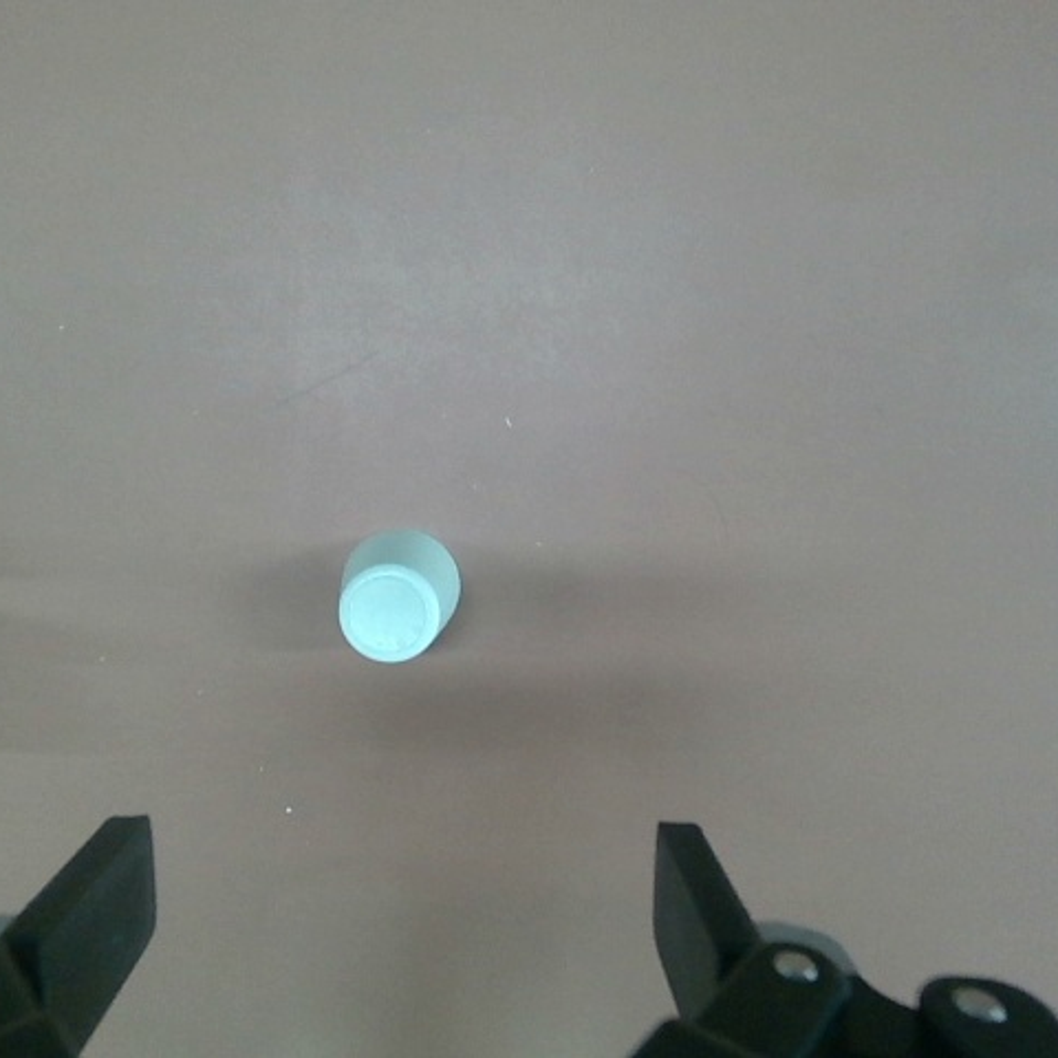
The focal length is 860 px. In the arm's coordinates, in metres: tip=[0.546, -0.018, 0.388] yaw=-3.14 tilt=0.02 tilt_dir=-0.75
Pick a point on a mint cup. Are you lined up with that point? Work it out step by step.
Mint cup: at (402, 598)
Going straight down, the gripper lands at: (456, 562)
Offset right in the image ≈ -0.028 m
Offset up in the image ≈ -0.008 m
Image right, in the arm's axes = (cos(yaw), sin(yaw)) = (cos(-3.14), sin(-3.14)) = (-1.000, -0.002)
Image up, in the arm's axes = (-sin(yaw), cos(yaw)) = (0.002, -1.000)
Move = offset right × image right + offset up × image up = -0.028 × (-1.000, -0.002) + (-0.008) × (0.002, -1.000) = (0.028, 0.008) m
New position = tip + move = (0.546, -0.018) + (0.028, 0.008) = (0.574, -0.010) m
Distance to move = √(0.028² + 0.008²) = 0.029 m
Lined up (within 0.02 m)? 0.029 ≥ 0.02, so no
